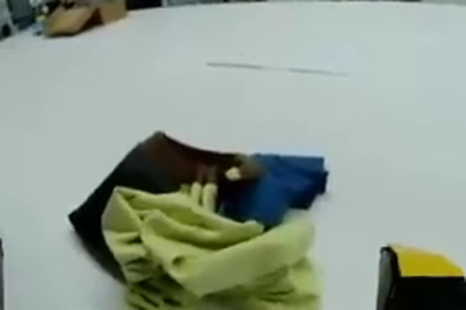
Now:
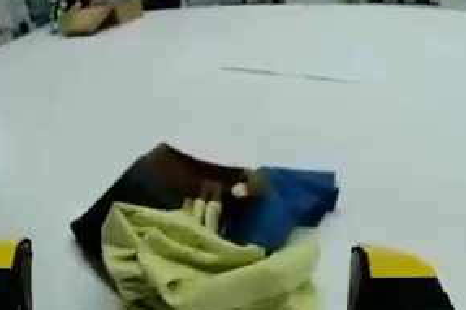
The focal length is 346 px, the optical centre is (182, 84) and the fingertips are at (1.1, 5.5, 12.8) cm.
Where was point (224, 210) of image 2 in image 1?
[220, 191]
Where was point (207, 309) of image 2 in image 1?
[211, 285]
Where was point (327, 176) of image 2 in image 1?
[316, 161]
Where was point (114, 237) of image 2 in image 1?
[116, 223]
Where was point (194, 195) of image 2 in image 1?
[190, 180]
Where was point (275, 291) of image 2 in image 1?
[275, 265]
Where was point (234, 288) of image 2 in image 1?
[237, 262]
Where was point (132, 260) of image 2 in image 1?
[135, 242]
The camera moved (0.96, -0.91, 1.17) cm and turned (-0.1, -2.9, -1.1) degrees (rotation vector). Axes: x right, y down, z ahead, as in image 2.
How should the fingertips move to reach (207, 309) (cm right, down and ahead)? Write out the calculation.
In image 1: (211, 285)
Lens distortion: too large to triangulate
Depth ≈ 16.4 cm
Right of the camera ≈ 1.4 cm
Down from the camera ≈ 12.6 cm
Offset = (right, down, depth) - fingertips = (1.4, 12.6, 16.4) - (1.1, 5.5, 12.8) = (0.3, 7.1, 3.6) cm
Would the fingertips close on that exact spot? no
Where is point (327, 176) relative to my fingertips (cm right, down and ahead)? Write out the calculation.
In image 1: (316, 161)
Lens distortion: too large to triangulate
Depth ≈ 30.3 cm
Right of the camera ≈ 13.8 cm
Down from the camera ≈ 8.7 cm
Offset = (right, down, depth) - fingertips = (13.8, 8.7, 30.3) - (1.1, 5.5, 12.8) = (12.7, 3.2, 17.5) cm
Would the fingertips close on that exact spot? no
